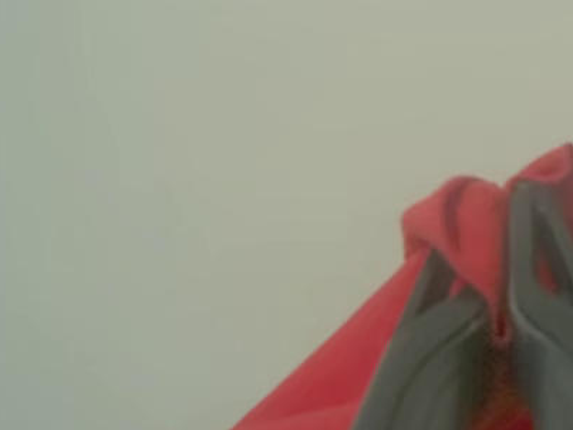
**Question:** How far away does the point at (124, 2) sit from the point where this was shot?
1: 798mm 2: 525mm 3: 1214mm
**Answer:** 2: 525mm

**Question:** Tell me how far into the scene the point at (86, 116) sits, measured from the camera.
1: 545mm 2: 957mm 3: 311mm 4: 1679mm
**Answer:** 1: 545mm

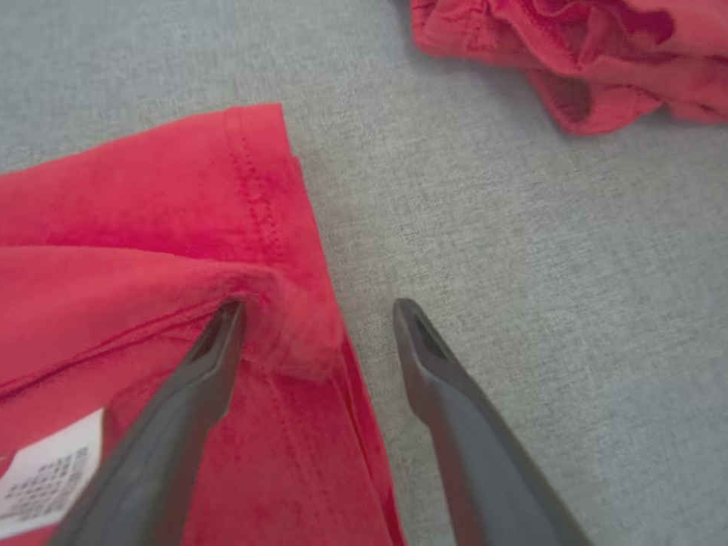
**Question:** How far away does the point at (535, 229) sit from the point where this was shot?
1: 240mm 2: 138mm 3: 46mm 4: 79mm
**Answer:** 2: 138mm

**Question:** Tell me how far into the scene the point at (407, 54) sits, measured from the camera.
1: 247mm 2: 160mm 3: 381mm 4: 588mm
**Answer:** 2: 160mm

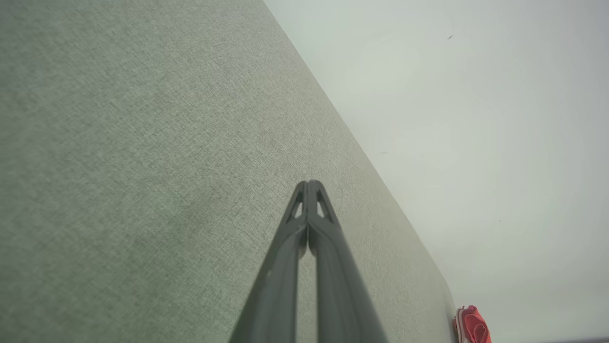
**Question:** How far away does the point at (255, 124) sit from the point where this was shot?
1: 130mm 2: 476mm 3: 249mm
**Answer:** 3: 249mm

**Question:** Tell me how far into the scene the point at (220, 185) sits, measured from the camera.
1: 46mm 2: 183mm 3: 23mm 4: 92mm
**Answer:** 2: 183mm

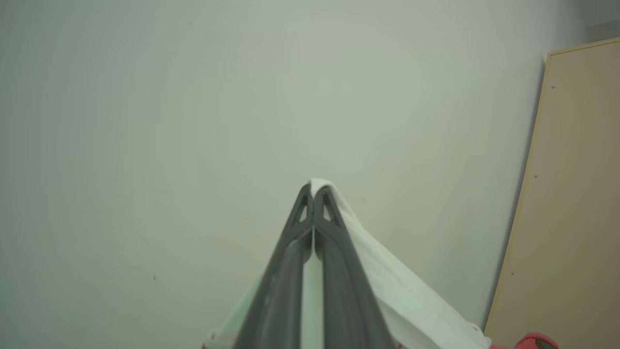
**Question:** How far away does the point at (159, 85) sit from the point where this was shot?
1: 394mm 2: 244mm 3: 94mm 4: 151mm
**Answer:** 1: 394mm

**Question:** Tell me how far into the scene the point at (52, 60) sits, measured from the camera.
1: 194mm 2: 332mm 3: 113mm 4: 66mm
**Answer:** 2: 332mm

